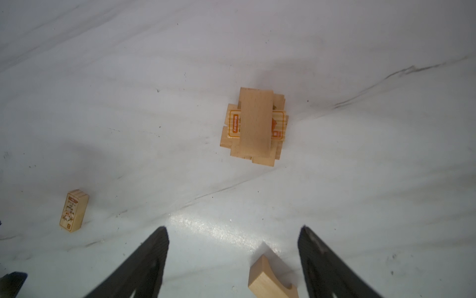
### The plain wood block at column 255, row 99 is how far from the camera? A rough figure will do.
16 cm.

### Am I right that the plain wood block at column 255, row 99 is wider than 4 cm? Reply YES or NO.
NO.

